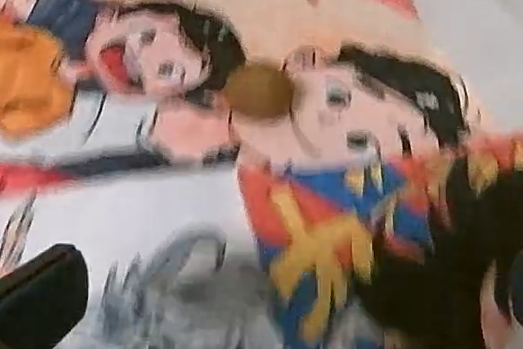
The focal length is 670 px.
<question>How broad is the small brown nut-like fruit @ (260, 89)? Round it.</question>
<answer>roughly 3 cm</answer>
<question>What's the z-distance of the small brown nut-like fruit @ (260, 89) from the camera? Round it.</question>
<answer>Estimated at 31 cm.</answer>
